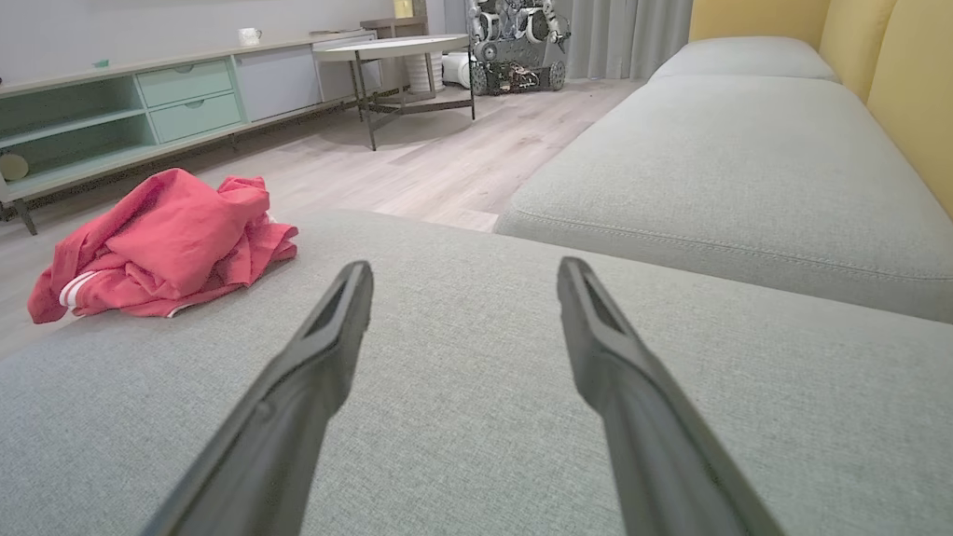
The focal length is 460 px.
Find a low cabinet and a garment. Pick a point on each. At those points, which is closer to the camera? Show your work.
Low cabinet: at (131, 108), depth: about 191.1 cm
Garment: at (169, 243), depth: about 40.5 cm
Comparison: 40.5 < 191.1
Closer to the camera: garment
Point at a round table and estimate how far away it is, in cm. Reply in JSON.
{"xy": [393, 51], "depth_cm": 209.6}
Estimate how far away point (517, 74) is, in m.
3.281
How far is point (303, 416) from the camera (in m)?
0.073
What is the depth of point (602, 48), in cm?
357.4
